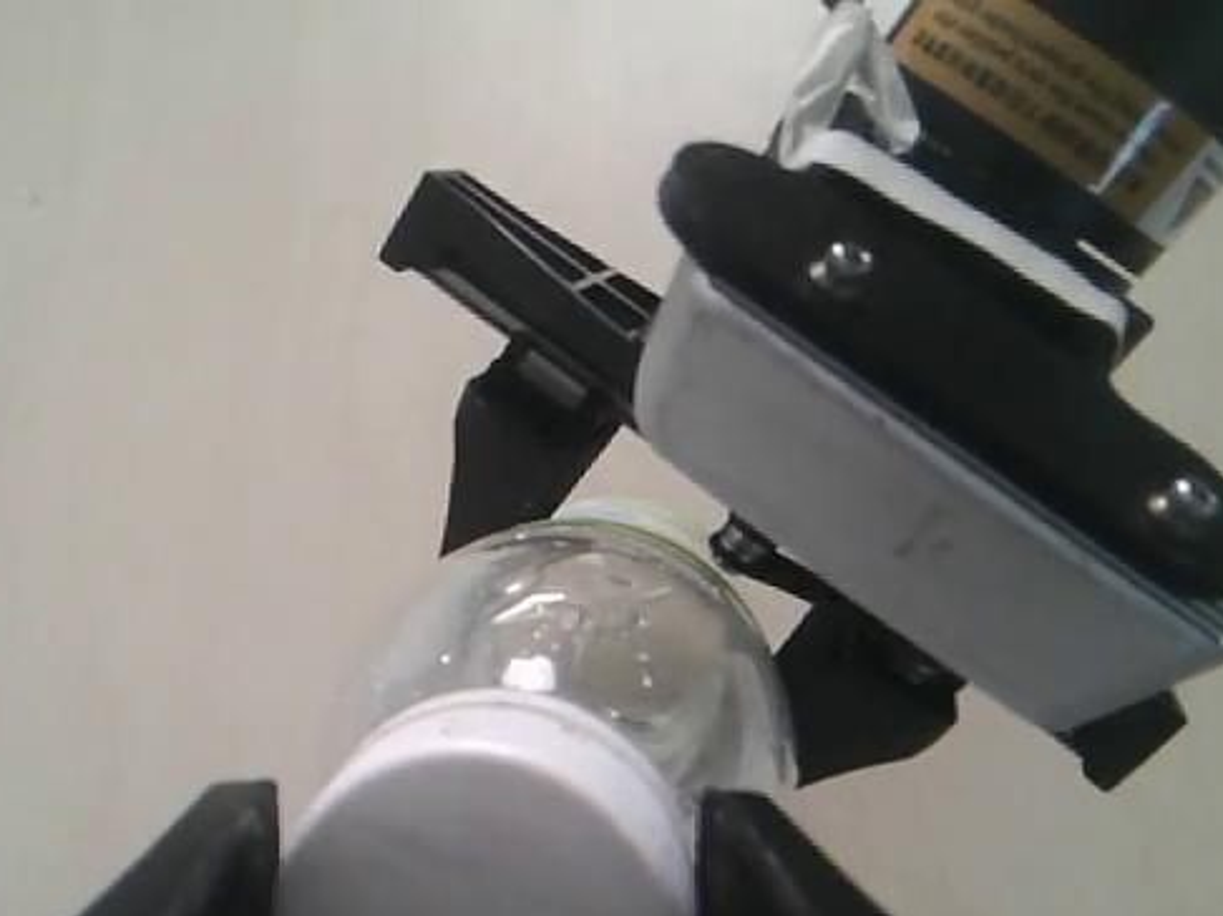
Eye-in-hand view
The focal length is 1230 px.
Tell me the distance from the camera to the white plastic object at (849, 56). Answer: 0.178 metres
